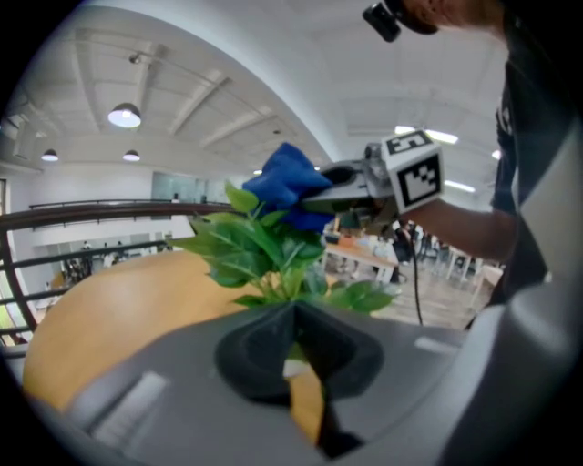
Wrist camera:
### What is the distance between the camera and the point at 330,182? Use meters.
0.175 meters

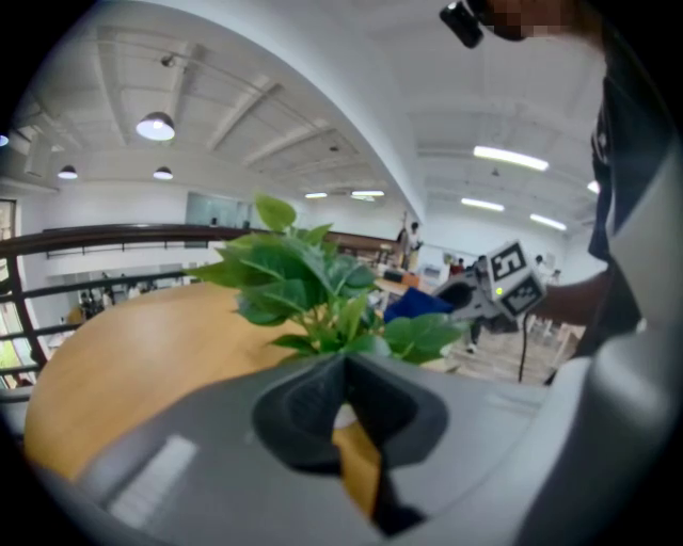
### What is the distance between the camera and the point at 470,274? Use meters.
0.241 meters

